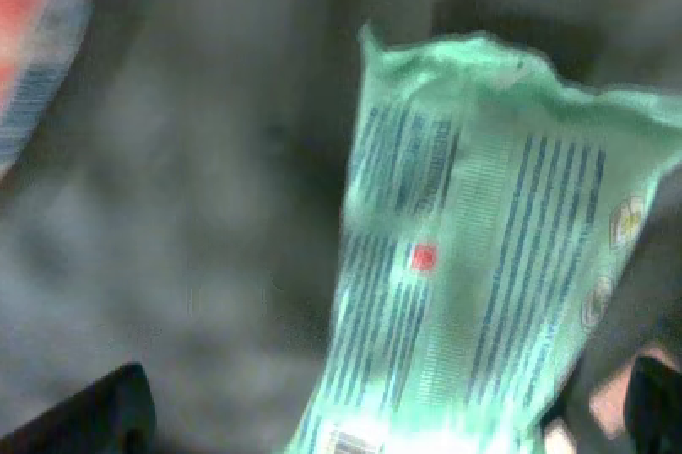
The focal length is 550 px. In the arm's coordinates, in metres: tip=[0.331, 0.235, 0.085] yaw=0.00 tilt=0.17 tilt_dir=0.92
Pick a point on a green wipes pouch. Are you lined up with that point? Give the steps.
Green wipes pouch: pixel (510, 164)
Spot straight below the gripper: (367, 241)
Error right in the picture ≈ 0.034 m
Error up in the picture ≈ 0.028 m
Picture right, in the arm's axes = (cos(yaw), sin(yaw)) = (cos(0.00), sin(0.00)) = (1.000, 0.000)
Picture up, in the arm's axes = (-sin(yaw), cos(yaw)) = (0.000, 1.000)
Move = error right × picture right + error up × picture up = 0.034 × (1.000, 0.000) + 0.028 × (0.000, 1.000) = (0.034, 0.028) m
Target = tip + move = (0.331, 0.235) + (0.034, 0.028) = (0.365, 0.263) m
Distance to move = √(0.034² + 0.028²) = 0.044 m
Lined up (within 0.02 m)? 0.044 ≥ 0.02, so no
